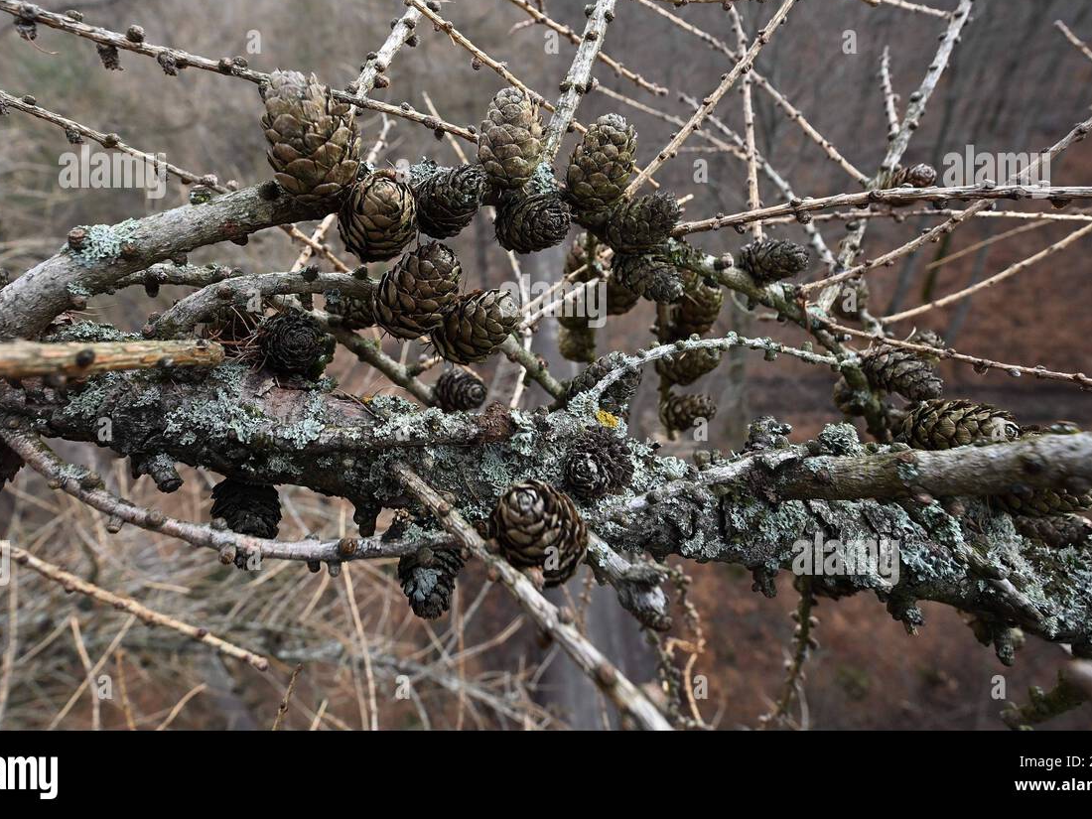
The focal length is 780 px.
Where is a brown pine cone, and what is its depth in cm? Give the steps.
Location: (309, 137)
Opposite edges: (283, 70), (334, 202)
Size in pixels = sqrt((334 - 283)**2 + (202 - 70)**2) = 142 px
Actual size ~ 3.3 cm
Distance from the camera = focal length * actual size / size in pixels = 780 * 3.3 / 142 = 18.1 cm
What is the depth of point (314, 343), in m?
0.218
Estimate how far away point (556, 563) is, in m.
0.180
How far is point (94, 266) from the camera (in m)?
0.198
